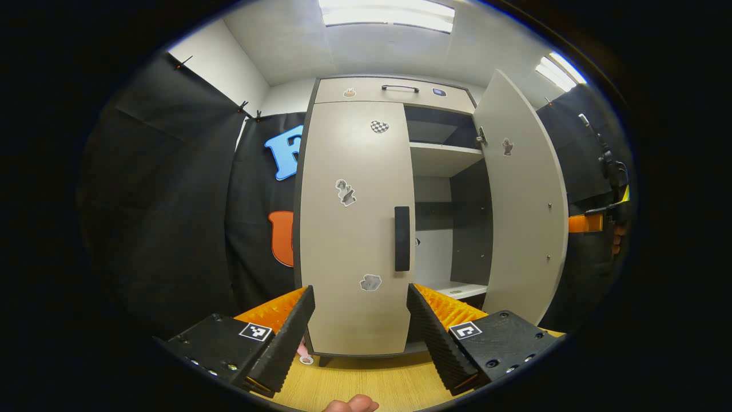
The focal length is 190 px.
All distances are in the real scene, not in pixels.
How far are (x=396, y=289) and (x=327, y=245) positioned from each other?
177mm

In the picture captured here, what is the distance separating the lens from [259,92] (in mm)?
1046

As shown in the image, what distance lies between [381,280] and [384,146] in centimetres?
31.9

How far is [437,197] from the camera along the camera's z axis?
599mm

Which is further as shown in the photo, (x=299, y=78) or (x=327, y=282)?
(x=299, y=78)

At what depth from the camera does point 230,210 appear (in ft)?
2.140

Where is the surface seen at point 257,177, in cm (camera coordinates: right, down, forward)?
(-48.2, -16.4, 71.1)

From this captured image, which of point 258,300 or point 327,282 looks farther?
point 258,300

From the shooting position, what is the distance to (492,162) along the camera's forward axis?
1.180 ft

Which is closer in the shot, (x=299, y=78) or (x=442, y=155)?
(x=442, y=155)

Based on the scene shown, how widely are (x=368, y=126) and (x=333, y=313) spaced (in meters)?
0.487

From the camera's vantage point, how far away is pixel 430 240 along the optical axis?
0.594m

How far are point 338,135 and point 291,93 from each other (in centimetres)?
129.3

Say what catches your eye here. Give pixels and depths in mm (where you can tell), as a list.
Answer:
- handle (404, 87): 409 mm
- shelves (443, 157): 430 mm
- wooden tabletop (366, 383)

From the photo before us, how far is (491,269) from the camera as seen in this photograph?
354mm

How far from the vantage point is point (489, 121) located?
33.3 cm

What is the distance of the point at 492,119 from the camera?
32.2cm

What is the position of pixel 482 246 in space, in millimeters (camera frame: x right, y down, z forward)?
(328, 117, 423)
